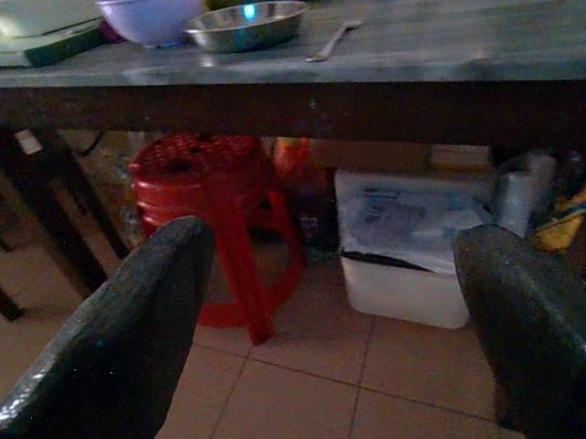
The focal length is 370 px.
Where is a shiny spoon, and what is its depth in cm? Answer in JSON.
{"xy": [322, 55], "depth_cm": 38.0}
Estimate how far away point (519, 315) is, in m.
0.072
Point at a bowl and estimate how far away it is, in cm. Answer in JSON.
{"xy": [216, 31], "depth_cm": 41.2}
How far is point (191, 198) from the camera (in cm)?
72.8
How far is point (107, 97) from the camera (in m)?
0.476
